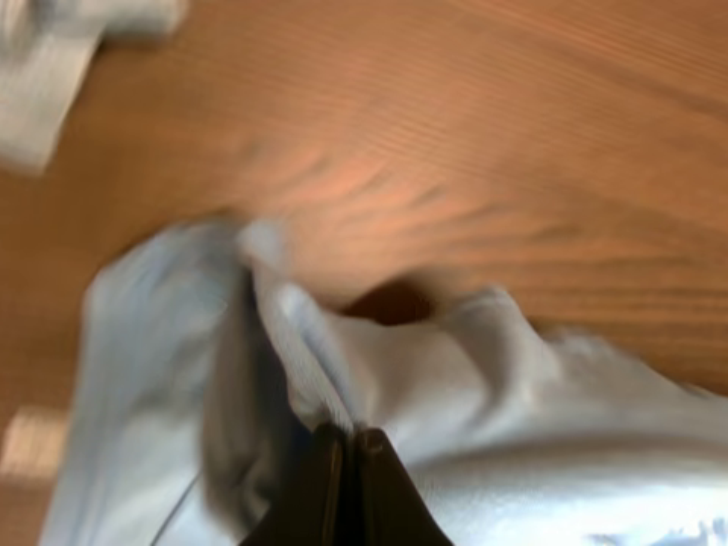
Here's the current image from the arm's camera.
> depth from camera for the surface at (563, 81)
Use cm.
26.6
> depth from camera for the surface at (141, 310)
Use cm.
21.8
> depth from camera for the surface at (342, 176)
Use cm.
24.0
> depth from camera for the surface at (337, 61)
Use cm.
23.4
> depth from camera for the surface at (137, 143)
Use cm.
21.5
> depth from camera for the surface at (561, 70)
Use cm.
26.5
